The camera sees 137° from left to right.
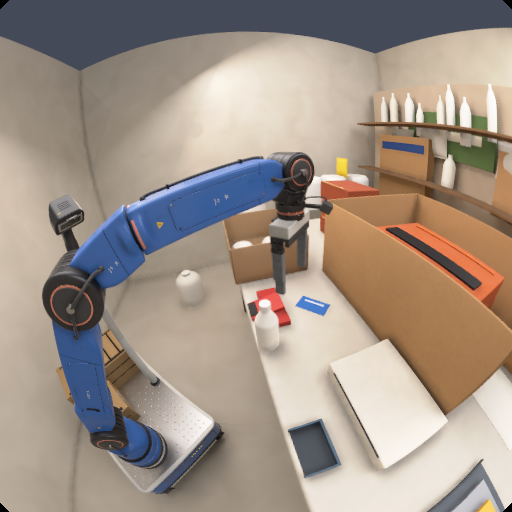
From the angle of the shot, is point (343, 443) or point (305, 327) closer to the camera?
point (343, 443)

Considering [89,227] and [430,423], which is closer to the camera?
[430,423]

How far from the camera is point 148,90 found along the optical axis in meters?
1.44

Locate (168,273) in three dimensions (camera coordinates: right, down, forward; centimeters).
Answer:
(-104.6, 20.9, 241.3)

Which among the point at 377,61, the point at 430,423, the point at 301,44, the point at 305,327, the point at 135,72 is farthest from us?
the point at 377,61

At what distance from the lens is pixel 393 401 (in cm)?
36.1

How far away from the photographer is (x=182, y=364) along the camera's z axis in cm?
133.0

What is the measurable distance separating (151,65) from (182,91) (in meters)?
0.47

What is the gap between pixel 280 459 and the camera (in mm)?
737

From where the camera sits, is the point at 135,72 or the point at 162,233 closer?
the point at 162,233

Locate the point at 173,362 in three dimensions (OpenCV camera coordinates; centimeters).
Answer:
(-59.8, 77.2, 134.4)

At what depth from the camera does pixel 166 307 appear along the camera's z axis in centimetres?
188.8

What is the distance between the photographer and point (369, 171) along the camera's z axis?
2.33m

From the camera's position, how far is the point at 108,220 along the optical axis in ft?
0.95

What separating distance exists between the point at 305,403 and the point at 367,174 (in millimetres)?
2693

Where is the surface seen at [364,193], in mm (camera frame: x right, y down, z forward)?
(561, -323, 979)

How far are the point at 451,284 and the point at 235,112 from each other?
2136mm

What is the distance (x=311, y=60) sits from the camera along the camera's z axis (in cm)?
156.8

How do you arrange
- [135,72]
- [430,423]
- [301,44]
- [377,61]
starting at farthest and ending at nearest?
[377,61] > [301,44] > [135,72] > [430,423]

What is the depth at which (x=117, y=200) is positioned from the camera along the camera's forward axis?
1883 mm

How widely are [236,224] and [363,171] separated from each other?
1992 millimetres

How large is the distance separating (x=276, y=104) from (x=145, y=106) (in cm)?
130.0

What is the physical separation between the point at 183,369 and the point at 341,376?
1.20m
